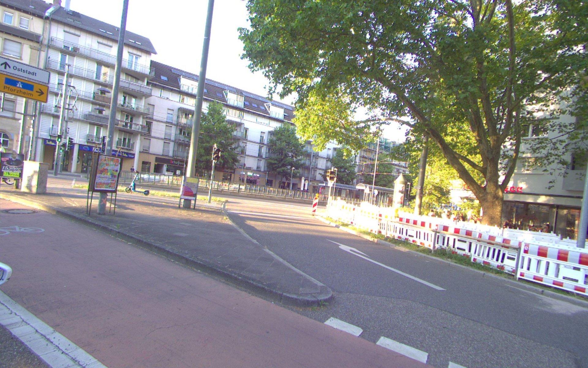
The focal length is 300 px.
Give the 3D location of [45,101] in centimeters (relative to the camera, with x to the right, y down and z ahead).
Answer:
(-947, -331, 1146)

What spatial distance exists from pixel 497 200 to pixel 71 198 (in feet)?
62.0

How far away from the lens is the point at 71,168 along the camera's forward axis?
44.5 metres

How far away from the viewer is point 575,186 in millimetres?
21503

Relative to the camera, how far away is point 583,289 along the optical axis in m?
6.70

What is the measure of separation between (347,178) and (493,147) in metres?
52.2

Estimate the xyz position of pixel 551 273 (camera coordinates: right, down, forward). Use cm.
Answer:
(833, 255, 984)

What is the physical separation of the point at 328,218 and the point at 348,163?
2050 inches

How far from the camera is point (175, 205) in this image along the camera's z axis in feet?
42.9

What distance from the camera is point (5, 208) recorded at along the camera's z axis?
25.7ft

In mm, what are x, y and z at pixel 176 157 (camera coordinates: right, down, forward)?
(-20264, -5674, 51648)

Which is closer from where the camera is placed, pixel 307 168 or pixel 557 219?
pixel 557 219

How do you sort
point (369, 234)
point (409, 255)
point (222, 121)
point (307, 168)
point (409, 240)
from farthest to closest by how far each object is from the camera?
point (307, 168) → point (222, 121) → point (369, 234) → point (409, 240) → point (409, 255)

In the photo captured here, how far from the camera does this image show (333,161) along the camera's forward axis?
70100 mm

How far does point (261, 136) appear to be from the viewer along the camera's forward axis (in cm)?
6276

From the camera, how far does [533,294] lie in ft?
22.1

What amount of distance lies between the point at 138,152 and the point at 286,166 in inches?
1094

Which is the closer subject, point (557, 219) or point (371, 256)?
point (371, 256)

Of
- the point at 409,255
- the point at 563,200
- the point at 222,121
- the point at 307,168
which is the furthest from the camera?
the point at 307,168

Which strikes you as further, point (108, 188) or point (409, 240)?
point (409, 240)

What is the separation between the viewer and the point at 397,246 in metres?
11.0

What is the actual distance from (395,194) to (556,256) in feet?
107

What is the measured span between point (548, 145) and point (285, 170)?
40.5 metres
